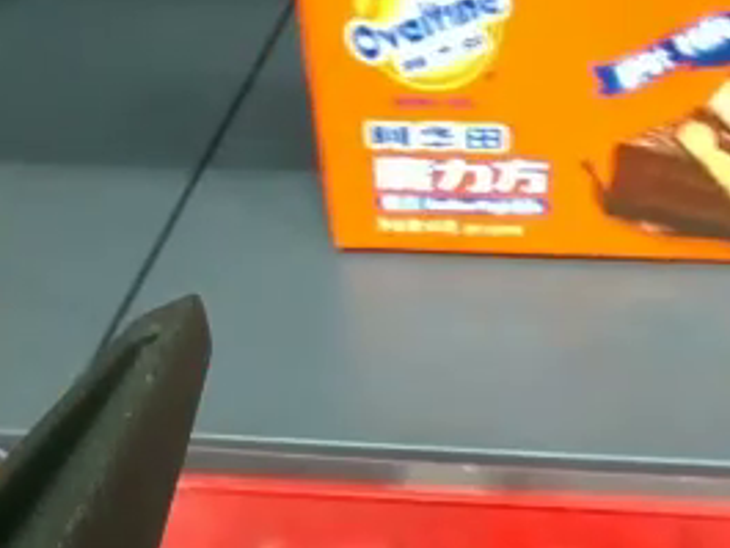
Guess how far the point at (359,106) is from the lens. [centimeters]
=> 25.5 centimeters
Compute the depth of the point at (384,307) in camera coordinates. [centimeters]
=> 26.4 centimeters
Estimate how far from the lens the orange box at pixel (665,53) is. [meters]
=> 0.229 meters
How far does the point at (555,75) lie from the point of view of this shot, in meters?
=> 0.238 meters
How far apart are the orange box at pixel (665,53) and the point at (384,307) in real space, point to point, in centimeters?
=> 10.4 centimeters
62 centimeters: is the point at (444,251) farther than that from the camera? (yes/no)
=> no
